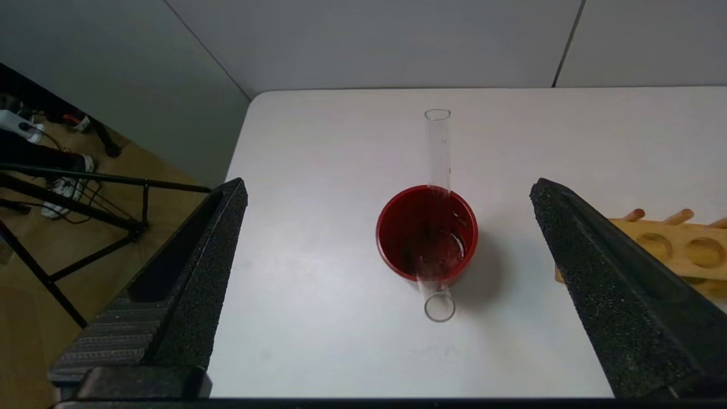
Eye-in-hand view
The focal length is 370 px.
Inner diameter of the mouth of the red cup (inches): 3.0
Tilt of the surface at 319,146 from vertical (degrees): 90
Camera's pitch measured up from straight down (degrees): 26
